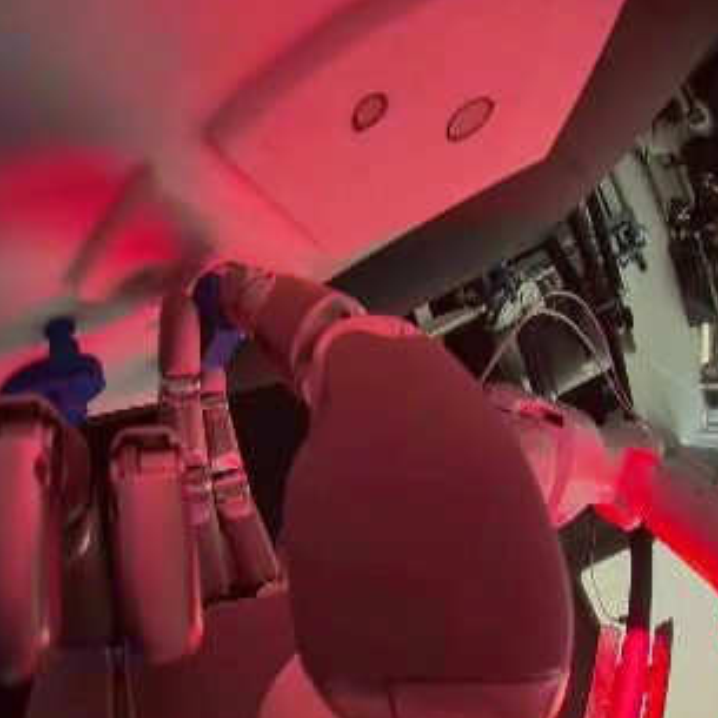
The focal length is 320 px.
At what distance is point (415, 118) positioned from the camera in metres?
0.104

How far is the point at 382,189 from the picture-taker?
14.3cm

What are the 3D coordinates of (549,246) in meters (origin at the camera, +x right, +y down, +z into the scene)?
(0.372, -0.178, 0.559)

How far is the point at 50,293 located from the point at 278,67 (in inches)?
3.89

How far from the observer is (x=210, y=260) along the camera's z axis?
12.1 cm

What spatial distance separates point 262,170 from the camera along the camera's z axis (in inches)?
3.61

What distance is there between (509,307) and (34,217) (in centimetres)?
137.6

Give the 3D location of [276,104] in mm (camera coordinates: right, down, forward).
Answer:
(-19, -54, 73)

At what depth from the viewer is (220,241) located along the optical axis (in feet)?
0.375

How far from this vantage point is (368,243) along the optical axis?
198 millimetres

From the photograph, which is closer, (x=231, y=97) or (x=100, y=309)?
(x=231, y=97)

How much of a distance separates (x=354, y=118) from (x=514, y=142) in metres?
0.117

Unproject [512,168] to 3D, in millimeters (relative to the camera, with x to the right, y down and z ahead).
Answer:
(107, -103, 195)

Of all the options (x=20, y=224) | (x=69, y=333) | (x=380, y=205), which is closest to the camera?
(x=20, y=224)

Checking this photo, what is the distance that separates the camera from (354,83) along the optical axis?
0.258ft

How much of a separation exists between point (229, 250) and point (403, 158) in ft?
0.260

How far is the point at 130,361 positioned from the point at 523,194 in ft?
1.098

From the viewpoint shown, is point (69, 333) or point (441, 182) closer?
point (69, 333)

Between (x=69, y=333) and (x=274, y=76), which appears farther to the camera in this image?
(x=69, y=333)

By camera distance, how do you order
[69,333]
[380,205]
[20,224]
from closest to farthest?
[20,224]
[69,333]
[380,205]

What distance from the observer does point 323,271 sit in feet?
0.670

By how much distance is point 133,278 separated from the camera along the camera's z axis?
9.8 centimetres

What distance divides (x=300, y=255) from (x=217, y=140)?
0.290ft
